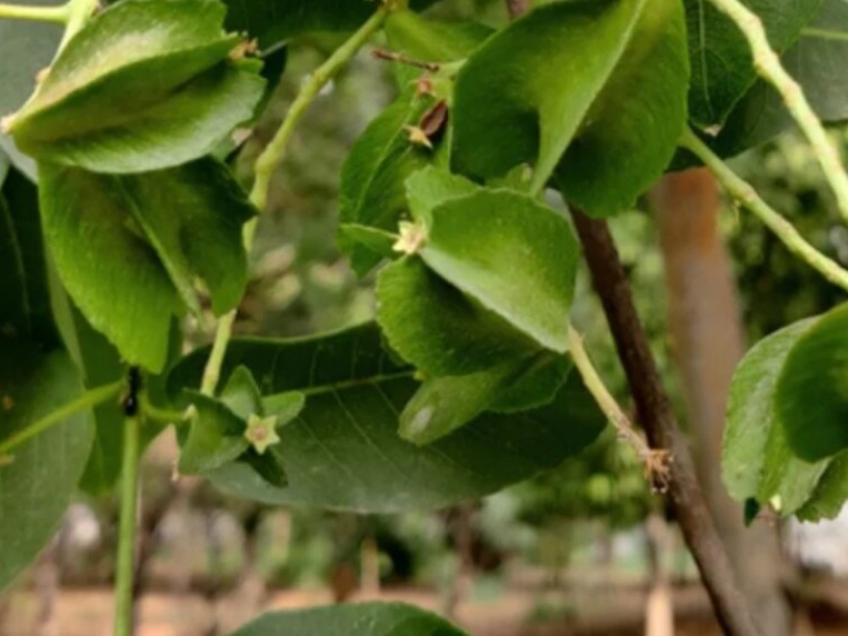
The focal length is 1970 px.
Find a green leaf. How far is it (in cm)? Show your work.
Position in the image: (371, 440)
Edges: (171, 376), (584, 448)
Size in pixels = √((584 − 171)² + (448 − 376)²) = 419 px
Real size ≈ 7.8 cm
Distance from the camera = focal length × real size ÷ size in pixels = 1970 × 7.8 ÷ 419 = 36.7 cm
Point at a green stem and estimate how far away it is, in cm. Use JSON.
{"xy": [301, 108], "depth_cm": 31.1}
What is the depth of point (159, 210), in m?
0.275
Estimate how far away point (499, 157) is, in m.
0.277
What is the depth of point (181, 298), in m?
0.284
